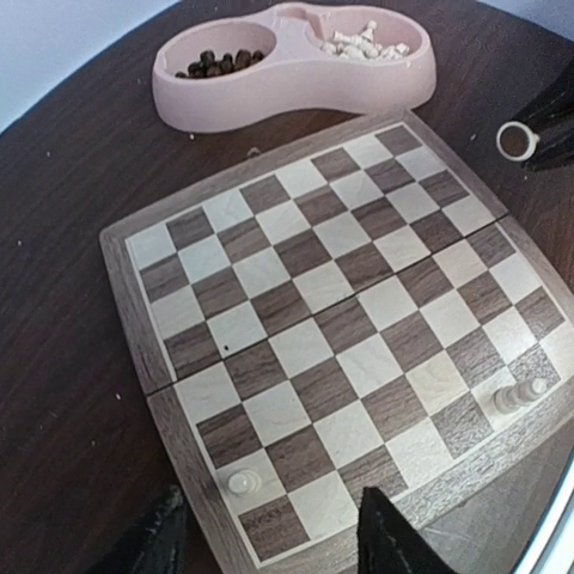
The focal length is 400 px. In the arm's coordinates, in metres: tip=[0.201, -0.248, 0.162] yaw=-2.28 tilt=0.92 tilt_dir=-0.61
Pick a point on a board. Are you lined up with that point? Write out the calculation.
Board: at (333, 301)
Where the gripper would land if it went straight down: (301, 501)
Error right in the image ~ 0.023 m
Error up in the image ~ 0.119 m
Image right, in the arm's axes = (cos(yaw), sin(yaw)) = (cos(-2.28), sin(-2.28)) = (-0.651, -0.759)
Image up, in the arm's axes = (-sin(yaw), cos(yaw)) = (0.759, -0.651)
Move = error right * image right + error up * image up = 0.023 * (-0.651, -0.759) + 0.119 * (0.759, -0.651) = (0.075, -0.095) m
New position = tip + move = (0.201, -0.248) + (0.075, -0.095) = (0.276, -0.343) m
Distance to move = sqrt(0.075**2 + (-0.095)**2) = 0.121 m
Lined up (within 0.02 m)? 0.121 >= 0.02, so no
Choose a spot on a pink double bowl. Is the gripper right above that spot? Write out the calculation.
Pink double bowl: at (298, 77)
Where the gripper would land if it went straight down: (301, 501)
Error right in the image ~ 0.013 m
Error up in the image ~ 0.344 m
Image right, in the arm's axes = (cos(yaw), sin(yaw)) = (cos(-2.28), sin(-2.28)) = (-0.651, -0.759)
Image up, in the arm's axes = (-sin(yaw), cos(yaw)) = (0.759, -0.651)
Move = error right * image right + error up * image up = 0.013 * (-0.651, -0.759) + 0.344 * (0.759, -0.651) = (0.253, -0.234) m
New position = tip + move = (0.201, -0.248) + (0.253, -0.234) = (0.454, -0.482) m
Distance to move = sqrt(0.253**2 + (-0.234)**2) = 0.345 m
Lined up (within 0.02 m)? 0.345 >= 0.02, so no
